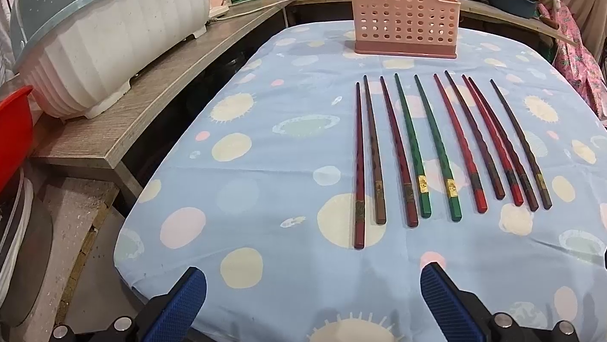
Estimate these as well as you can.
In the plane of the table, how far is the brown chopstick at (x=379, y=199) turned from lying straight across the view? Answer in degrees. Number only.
83
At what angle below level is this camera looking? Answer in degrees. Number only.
45
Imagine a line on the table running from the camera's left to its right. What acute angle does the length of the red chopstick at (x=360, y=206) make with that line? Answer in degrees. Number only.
82
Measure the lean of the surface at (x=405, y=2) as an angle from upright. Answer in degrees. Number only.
1
